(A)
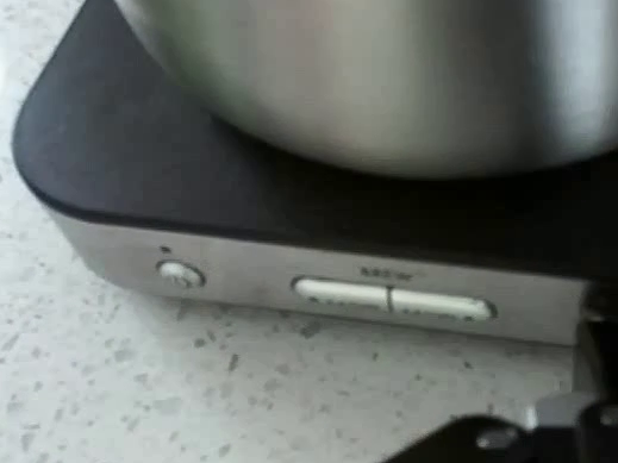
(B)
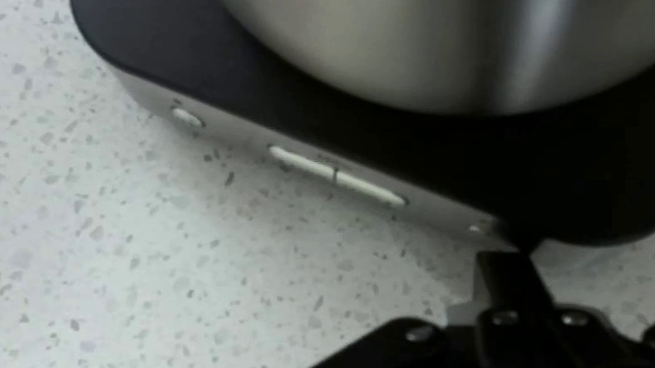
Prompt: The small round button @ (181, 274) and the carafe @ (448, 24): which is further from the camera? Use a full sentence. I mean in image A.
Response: Between the carafe @ (448, 24) and the small round button @ (181, 274), the one that lies farther from the camera is the small round button.

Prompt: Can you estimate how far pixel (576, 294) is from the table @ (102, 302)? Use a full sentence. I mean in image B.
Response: The real-world distance between the table @ (102, 302) and pixel (576, 294) is approximately 13.9 cm.

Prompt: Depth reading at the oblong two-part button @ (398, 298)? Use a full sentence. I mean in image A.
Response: The range from the camera to the oblong two-part button @ (398, 298) is 16.7 cm.

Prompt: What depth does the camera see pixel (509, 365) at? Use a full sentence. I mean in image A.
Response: The z-distance from the camera to pixel (509, 365) is 18.3 cm.

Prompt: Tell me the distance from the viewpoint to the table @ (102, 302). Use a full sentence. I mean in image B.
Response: Looking through the camera, the table @ (102, 302) is about 18.3 cm away.

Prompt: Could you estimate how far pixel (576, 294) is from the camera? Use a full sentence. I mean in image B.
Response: The depth of pixel (576, 294) is 17.3 cm.

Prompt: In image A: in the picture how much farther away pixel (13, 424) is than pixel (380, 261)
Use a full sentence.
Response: The extra depth of pixel (13, 424) over pixel (380, 261) is 4.1 cm.

